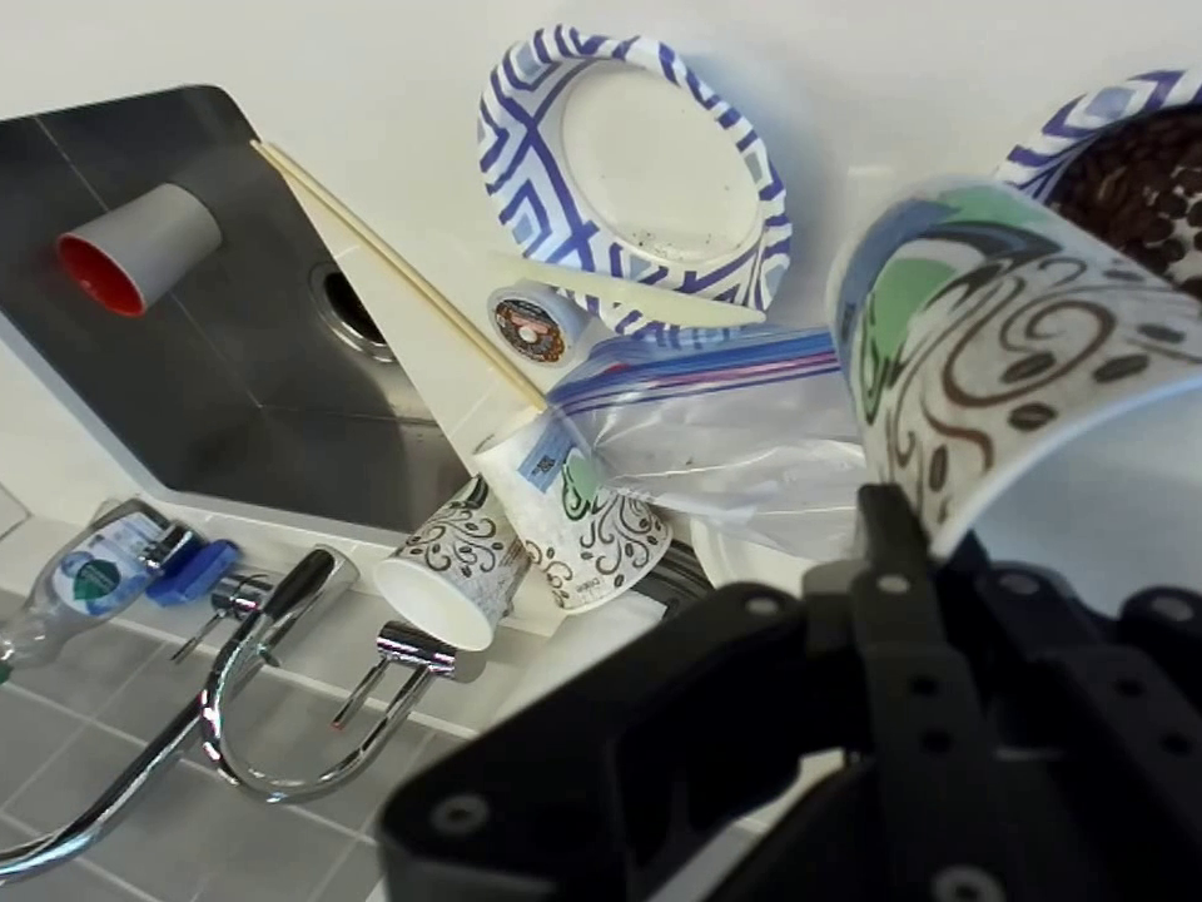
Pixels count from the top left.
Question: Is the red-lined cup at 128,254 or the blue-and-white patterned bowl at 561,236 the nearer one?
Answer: blue-and-white patterned bowl

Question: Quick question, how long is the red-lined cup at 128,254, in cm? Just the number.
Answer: 13.2

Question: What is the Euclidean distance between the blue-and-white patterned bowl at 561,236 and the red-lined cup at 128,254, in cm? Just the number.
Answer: 61.7

